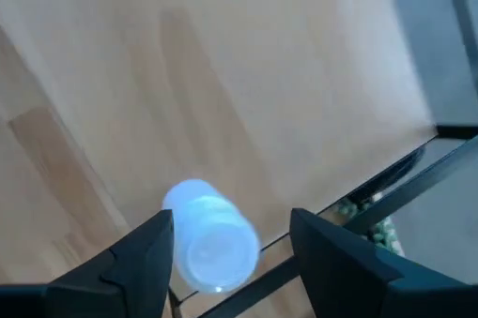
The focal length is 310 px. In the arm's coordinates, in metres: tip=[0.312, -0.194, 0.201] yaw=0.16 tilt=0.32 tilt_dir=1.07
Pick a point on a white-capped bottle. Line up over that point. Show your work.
White-capped bottle: pixel (211, 238)
Going straight down, the gripper lands at: (236, 218)
Gap right in the image ~ -0.009 m
Gap up in the image ~ -0.008 m
Image right, in the arm's axes = (cos(yaw), sin(yaw)) = (cos(0.16), sin(0.16)) = (0.987, 0.159)
Image up, in the arm's axes = (-sin(yaw), cos(yaw)) = (-0.159, 0.987)
Move = gap right * image right + gap up * image up = -0.009 * (0.987, 0.159) + (-0.008) * (-0.159, 0.987) = (-0.008, -0.009) m
Target = tip + move = (0.312, -0.194) + (-0.008, -0.009) = (0.304, -0.203) m
Length of the move = sqrt((-0.008)**2 + (-0.009)**2) = 0.012 m
Lined up already (within 0.02 m)? 0.012 < 0.02, so yes
